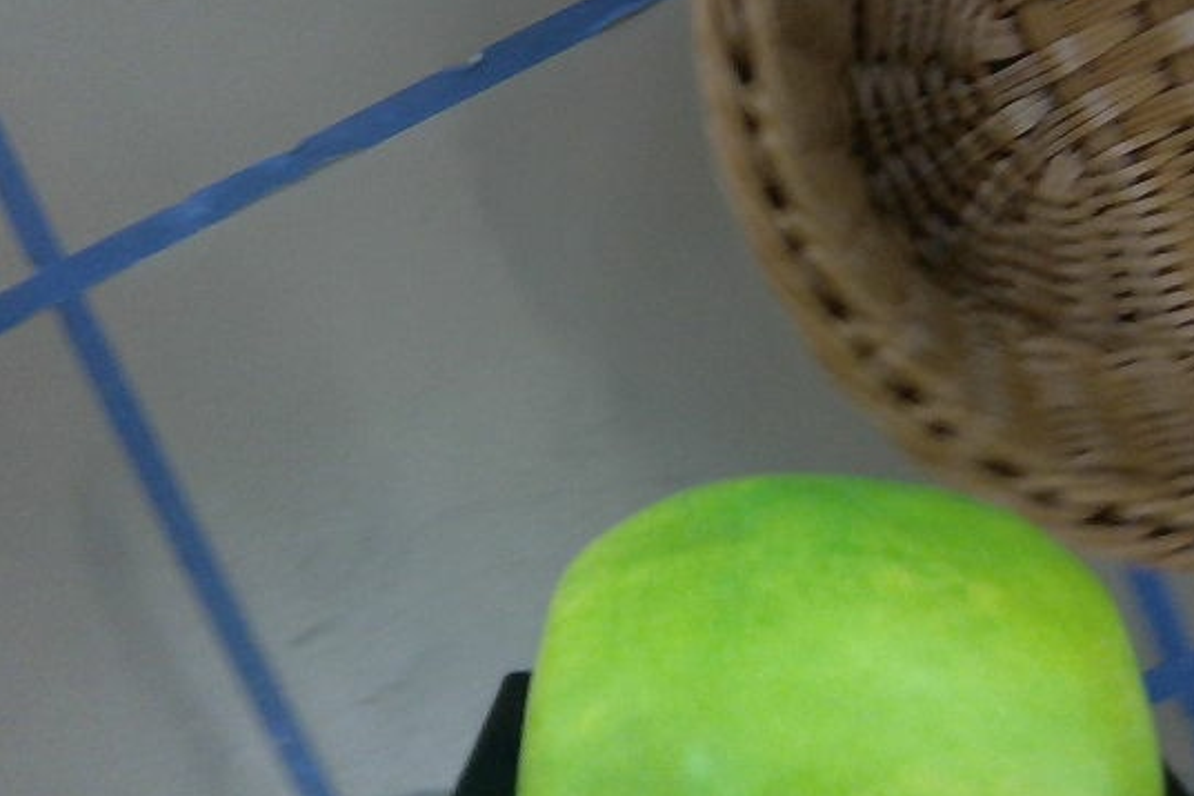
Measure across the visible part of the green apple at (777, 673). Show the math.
True size ≈ 7.0 cm
Opposite edges: (534, 673), (1137, 673)
Size in pixels = 1137 - 534 = 603 px
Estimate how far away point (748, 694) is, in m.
0.108
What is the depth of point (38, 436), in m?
0.284
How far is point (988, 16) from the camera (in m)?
0.272
